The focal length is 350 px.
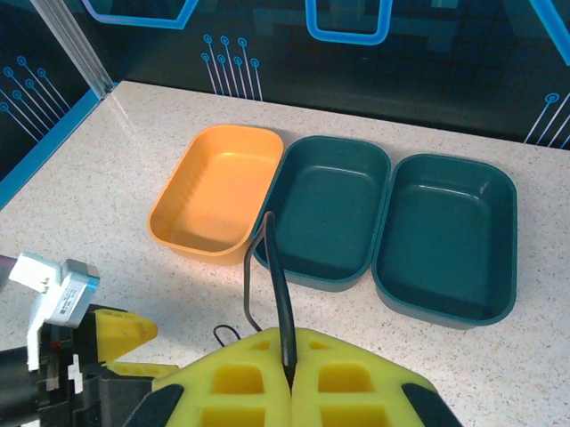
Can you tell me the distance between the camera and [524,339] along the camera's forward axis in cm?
42.7

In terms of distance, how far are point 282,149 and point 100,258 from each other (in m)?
0.346

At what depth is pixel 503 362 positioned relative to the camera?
416 mm

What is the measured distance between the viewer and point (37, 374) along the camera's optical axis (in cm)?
25.6

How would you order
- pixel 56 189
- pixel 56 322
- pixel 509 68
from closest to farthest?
pixel 56 322
pixel 509 68
pixel 56 189

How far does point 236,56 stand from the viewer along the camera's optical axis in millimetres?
670

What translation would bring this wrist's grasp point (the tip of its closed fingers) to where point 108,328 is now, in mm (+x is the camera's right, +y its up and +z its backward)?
(-176, -75, -246)

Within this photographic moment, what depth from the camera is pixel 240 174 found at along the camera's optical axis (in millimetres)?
622

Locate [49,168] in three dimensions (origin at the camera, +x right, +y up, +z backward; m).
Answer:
(-0.476, 0.098, -0.694)

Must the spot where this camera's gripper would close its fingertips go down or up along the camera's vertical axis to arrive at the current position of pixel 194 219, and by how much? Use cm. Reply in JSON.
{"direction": "up", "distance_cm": 3.1}

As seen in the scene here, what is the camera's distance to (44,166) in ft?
2.295

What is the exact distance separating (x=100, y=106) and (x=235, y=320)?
615mm

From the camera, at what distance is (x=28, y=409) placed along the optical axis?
0.826ft

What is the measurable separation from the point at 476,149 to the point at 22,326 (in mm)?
777

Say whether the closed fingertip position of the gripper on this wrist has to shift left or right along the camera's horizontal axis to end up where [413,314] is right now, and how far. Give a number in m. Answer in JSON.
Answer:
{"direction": "right", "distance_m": 0.155}

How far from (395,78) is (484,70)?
0.436 feet

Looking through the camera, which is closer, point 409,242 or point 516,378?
point 516,378

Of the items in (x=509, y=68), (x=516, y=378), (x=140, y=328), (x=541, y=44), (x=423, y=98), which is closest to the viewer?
(x=140, y=328)

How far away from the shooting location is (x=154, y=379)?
10.23 inches

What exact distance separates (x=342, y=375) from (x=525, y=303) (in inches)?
19.26

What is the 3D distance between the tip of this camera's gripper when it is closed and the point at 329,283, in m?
0.344

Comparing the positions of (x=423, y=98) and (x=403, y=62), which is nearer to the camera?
(x=403, y=62)

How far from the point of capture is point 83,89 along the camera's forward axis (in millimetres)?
833

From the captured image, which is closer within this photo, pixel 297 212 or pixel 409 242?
pixel 409 242

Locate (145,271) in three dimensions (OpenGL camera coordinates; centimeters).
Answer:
(-21.9, -8.5, -54.0)

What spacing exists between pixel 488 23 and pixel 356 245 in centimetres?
35.9

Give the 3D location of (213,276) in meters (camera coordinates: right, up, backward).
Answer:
(-0.109, -0.089, -0.523)
